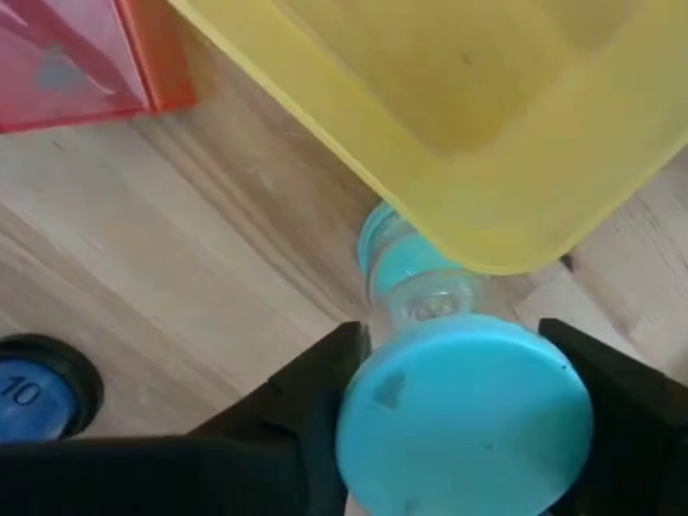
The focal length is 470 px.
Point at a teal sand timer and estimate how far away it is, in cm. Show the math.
Location: (457, 394)
Endpoints: (370, 358), (580, 382)
Size in the image = √((580 − 370)² + (382 − 358)²) = 211 px
True size ≈ 3.3 cm
Depth = focal length × true size / size in the image = 470 × 3.3 / 211 = 7.4 cm
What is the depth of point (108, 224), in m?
0.157
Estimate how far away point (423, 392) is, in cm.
6.9
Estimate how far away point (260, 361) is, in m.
0.182
